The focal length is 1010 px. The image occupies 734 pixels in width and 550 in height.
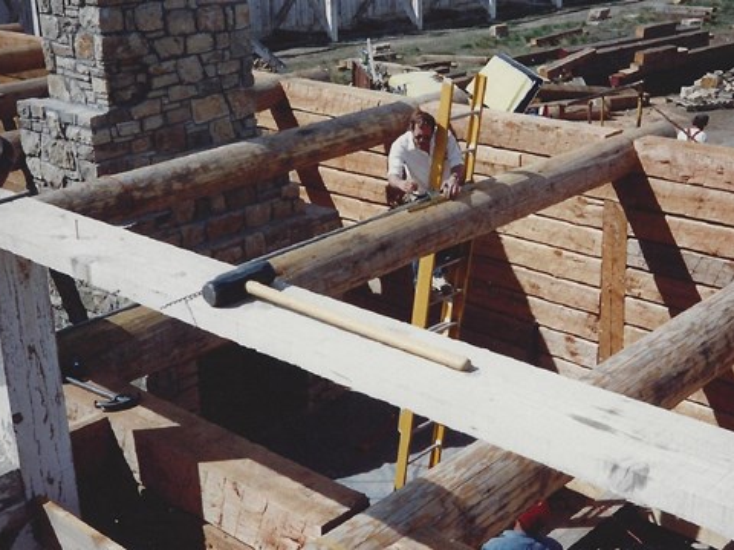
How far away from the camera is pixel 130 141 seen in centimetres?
768

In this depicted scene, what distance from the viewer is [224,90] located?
817 centimetres

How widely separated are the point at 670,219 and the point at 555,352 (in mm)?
1615

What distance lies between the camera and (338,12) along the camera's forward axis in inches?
1023

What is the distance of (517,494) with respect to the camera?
134 inches

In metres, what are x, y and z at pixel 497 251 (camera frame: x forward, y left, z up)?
(8.58, -1.12, 0.20)

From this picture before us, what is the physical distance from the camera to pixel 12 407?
11.9 ft

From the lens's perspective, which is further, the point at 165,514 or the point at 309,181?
the point at 309,181

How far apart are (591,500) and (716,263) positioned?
1.98 m

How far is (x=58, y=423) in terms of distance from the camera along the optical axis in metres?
3.79

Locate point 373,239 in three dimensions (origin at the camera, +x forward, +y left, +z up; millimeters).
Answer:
(5567, -38, 198)

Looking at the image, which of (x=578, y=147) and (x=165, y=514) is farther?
(x=578, y=147)

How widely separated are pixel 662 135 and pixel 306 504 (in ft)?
17.6

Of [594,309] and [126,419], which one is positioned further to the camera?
[594,309]

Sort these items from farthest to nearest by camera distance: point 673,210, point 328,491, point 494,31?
point 494,31 → point 673,210 → point 328,491

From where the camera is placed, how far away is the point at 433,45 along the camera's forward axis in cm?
2423

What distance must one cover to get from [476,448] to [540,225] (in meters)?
4.97

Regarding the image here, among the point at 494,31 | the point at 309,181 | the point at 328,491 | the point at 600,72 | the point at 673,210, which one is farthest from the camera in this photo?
the point at 494,31

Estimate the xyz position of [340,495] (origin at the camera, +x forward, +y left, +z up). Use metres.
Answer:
(3.63, 0.10, -0.79)

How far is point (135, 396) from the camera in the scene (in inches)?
175

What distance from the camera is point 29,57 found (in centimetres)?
1162

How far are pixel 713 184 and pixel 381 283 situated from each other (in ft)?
11.3

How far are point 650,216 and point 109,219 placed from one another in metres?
3.98
